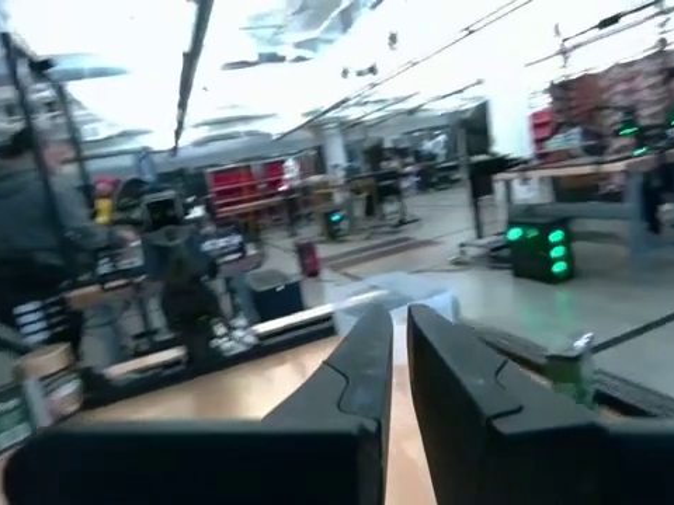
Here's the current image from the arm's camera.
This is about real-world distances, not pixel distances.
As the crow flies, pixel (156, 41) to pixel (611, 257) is 4.14 m.
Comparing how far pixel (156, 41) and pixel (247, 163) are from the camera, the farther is pixel (247, 163).
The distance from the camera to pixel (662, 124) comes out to 3.58 m.
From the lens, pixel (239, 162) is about 4.44 m away.
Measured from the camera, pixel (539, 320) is 2.79 m away.
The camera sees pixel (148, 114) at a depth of 4.03 m.
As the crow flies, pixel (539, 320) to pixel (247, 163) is 3.01 m.
